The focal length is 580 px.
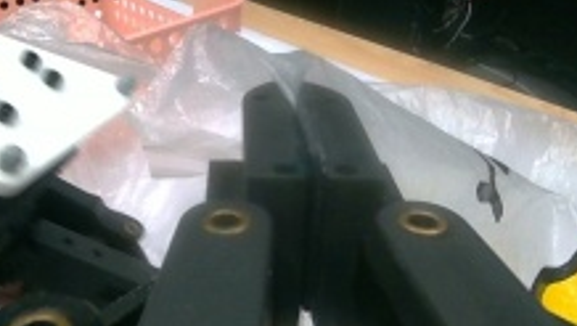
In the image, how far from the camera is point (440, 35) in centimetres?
192.7

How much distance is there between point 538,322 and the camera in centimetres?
5.8

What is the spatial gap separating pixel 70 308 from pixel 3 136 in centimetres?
7.1

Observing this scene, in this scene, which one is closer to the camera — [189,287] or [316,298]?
[189,287]

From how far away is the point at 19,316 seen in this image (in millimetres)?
57

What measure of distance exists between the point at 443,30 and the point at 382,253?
6.462ft

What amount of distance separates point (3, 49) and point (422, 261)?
107mm

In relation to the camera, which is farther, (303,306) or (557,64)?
(557,64)

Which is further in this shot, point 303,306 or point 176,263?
point 303,306

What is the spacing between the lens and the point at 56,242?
0.560 ft

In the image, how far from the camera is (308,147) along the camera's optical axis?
0.089 meters

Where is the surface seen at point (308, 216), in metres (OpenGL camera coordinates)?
(0.003, -0.007, -0.082)

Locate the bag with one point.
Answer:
(506,165)

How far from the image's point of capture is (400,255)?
67mm

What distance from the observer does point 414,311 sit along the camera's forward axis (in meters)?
0.063

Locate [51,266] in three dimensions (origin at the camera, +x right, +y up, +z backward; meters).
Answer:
(-0.071, -0.031, -0.170)

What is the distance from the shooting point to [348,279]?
0.273 feet

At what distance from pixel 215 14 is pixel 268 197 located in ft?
1.148
